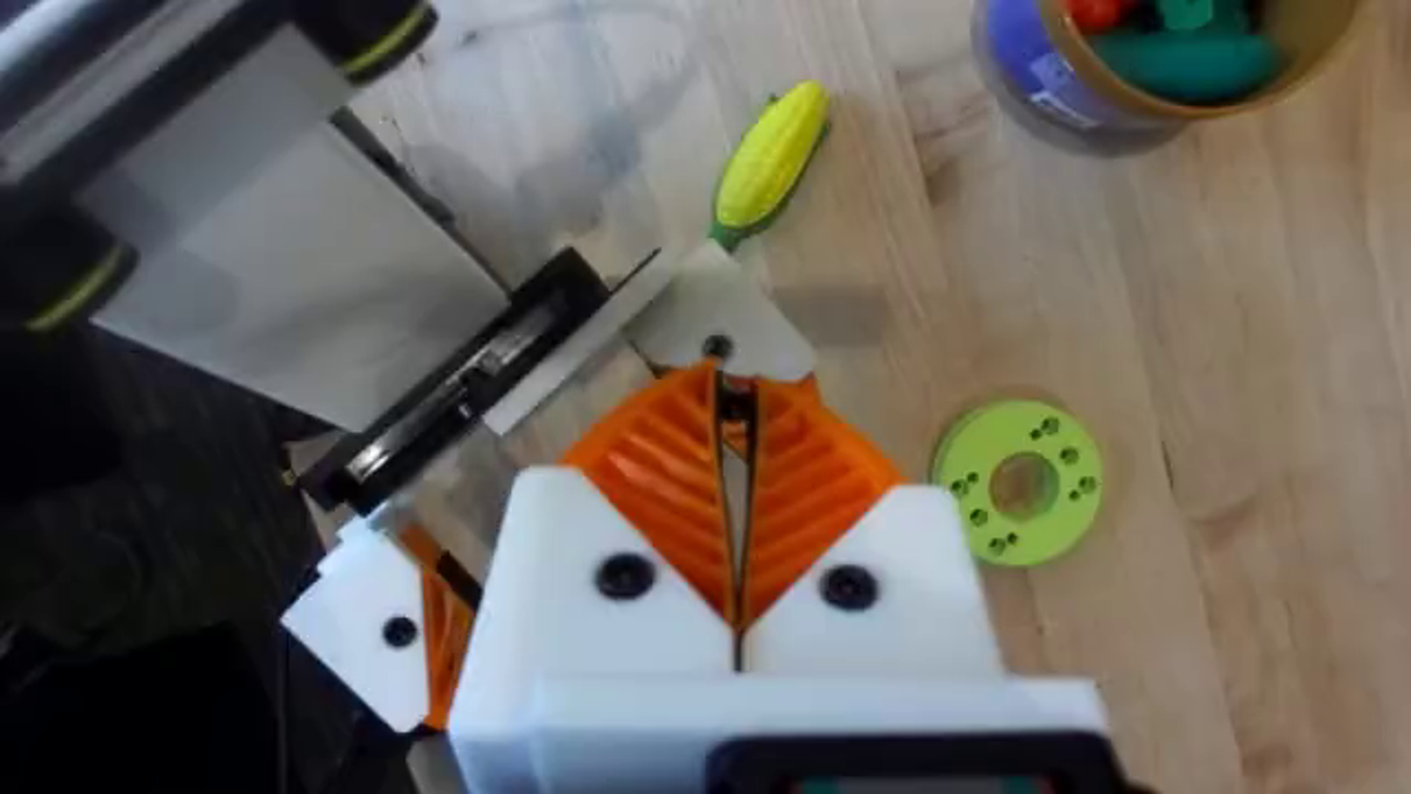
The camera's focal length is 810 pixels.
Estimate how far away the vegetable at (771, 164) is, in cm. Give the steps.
Real size: about 3.4 cm
Edge pixels: (740, 144), (799, 181)
Size in pixels = sqrt((799 - 740)^2 + (181 - 144)^2) = 70 px
Depth = focal length * real size / size in pixels = 810 * 3.4 / 70 = 39.3 cm
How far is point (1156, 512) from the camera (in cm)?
45.5
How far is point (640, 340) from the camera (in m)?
0.24
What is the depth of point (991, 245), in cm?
43.4
